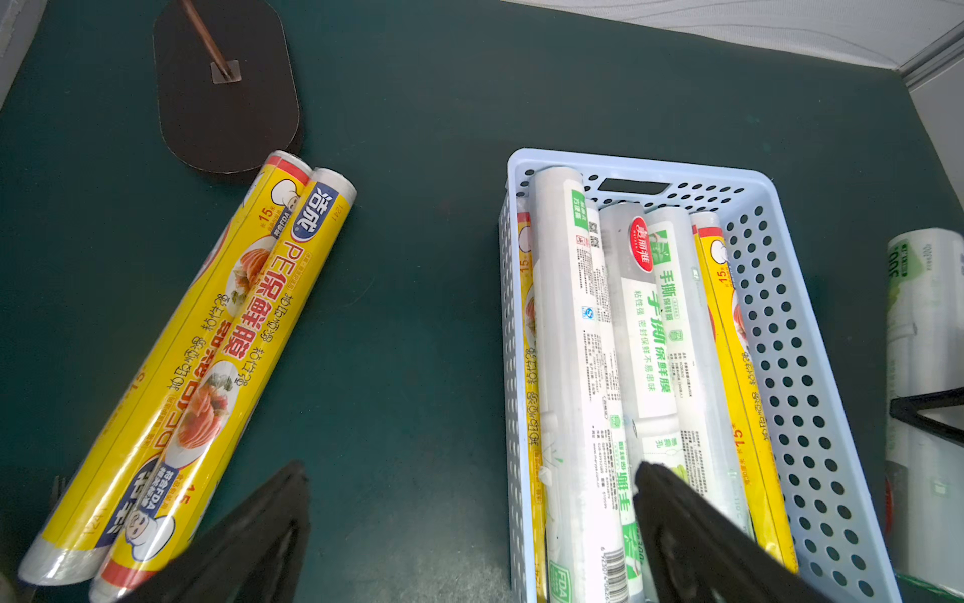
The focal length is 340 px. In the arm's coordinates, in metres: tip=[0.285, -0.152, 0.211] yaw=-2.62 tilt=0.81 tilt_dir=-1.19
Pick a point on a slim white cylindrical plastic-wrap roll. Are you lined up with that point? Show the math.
Slim white cylindrical plastic-wrap roll: at (584, 528)
Where the gripper would land, going straight down: (440, 438)
Error right in the picture ≈ 0.084 m
Error up in the picture ≈ -0.044 m
Picture right, in the arm's axes = (cos(yaw), sin(yaw)) = (cos(-2.62), sin(-2.62)) = (-0.867, -0.498)
Picture up, in the arm's axes = (-sin(yaw), cos(yaw)) = (0.498, -0.867)
Move = error right × picture right + error up × picture up = 0.084 × (-0.867, -0.498) + (-0.044) × (0.498, -0.867) = (-0.095, -0.004) m
Goal = tip + move = (0.285, -0.152) + (-0.095, -0.004) = (0.190, -0.156) m
Length of the move = √((-0.095)² + (-0.004)²) = 0.095 m
Lined up (within 0.02 m)? 0.095 ≥ 0.02, so no
